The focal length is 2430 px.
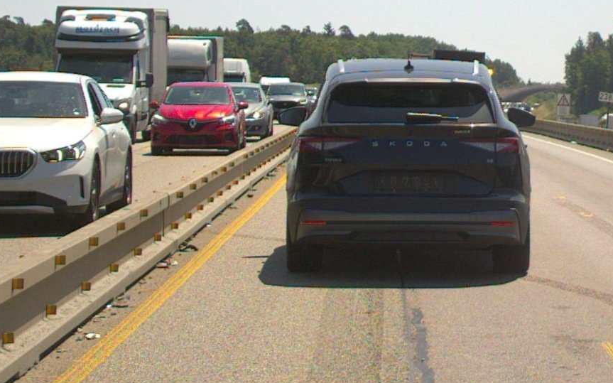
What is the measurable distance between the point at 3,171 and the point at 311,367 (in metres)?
10.7

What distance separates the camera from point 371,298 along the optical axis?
54.0ft

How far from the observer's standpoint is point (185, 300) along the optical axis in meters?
16.3

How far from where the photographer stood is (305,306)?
15852mm

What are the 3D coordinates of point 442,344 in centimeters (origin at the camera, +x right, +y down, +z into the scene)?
(80, 89, 1436)

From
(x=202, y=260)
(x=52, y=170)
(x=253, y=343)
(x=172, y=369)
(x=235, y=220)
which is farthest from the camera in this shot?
(x=235, y=220)

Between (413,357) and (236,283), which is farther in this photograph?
(236,283)

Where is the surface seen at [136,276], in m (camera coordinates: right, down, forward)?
(-1.14, 0.56, 16.42)

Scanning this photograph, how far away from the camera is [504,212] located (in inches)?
659

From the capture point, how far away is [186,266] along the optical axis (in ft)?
61.9

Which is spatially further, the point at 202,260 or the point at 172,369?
the point at 202,260

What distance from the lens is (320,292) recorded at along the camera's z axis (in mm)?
16926

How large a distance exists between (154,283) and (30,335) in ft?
15.9

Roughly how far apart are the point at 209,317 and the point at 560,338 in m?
2.44

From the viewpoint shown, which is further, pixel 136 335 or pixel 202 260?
pixel 202 260

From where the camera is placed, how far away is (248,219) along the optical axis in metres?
25.3

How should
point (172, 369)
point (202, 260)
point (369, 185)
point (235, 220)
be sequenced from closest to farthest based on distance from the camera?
point (172, 369) < point (369, 185) < point (202, 260) < point (235, 220)

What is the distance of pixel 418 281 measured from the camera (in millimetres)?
17753

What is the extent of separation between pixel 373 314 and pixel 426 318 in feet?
1.47

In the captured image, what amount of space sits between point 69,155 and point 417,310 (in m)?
7.90

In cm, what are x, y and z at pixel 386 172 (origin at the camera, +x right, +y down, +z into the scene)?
(54, -13, 1663)

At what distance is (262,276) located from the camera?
18.1m

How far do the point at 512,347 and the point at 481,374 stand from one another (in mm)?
1304
